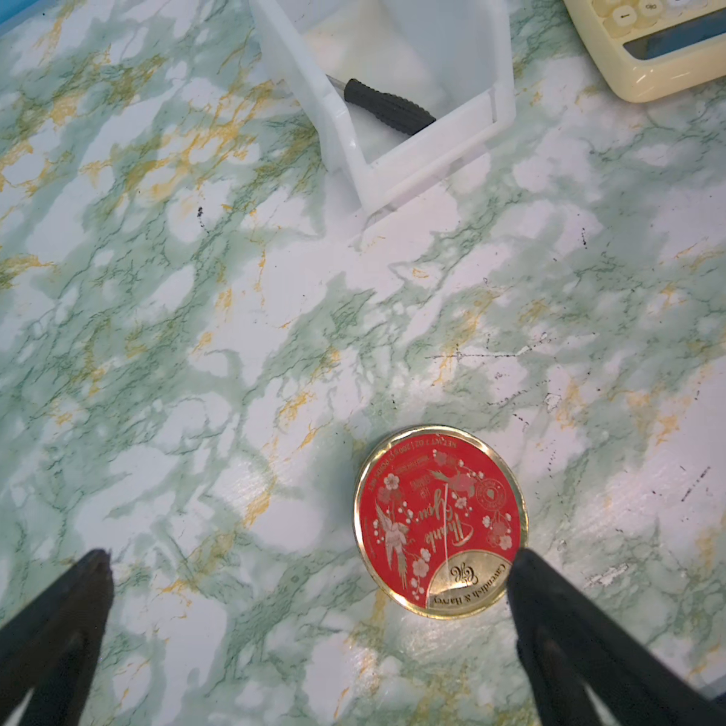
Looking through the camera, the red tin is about 235 millimeters away.
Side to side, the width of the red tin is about 97 millimeters.
